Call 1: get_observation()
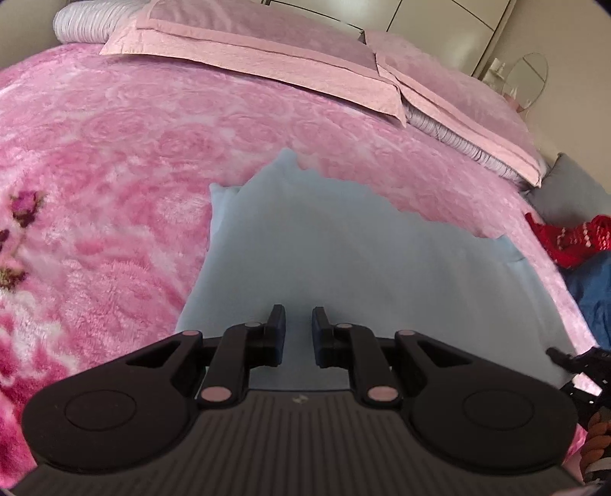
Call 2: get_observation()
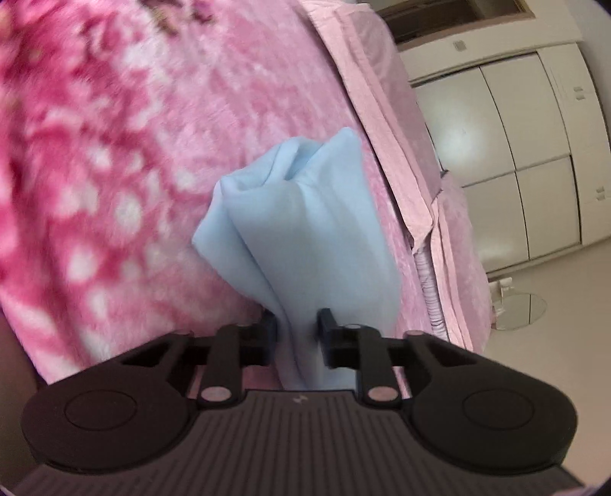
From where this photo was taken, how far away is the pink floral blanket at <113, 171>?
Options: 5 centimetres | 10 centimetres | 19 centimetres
10 centimetres

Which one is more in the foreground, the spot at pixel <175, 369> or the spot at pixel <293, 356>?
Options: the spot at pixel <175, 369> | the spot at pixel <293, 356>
the spot at pixel <175, 369>

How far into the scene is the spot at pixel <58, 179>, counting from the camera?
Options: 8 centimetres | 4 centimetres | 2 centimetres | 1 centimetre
8 centimetres

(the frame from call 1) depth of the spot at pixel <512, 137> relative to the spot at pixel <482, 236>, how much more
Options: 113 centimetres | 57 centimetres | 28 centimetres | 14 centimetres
28 centimetres

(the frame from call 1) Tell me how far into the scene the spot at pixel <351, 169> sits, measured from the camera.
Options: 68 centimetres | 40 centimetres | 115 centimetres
40 centimetres

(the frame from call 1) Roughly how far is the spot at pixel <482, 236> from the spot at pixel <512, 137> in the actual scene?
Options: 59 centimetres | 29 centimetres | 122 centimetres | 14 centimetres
59 centimetres

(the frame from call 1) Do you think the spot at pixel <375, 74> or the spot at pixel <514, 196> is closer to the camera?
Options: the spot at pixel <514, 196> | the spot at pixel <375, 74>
the spot at pixel <375, 74>

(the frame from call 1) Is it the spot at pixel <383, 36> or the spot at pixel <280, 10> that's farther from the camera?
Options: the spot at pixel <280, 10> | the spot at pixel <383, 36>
the spot at pixel <383, 36>

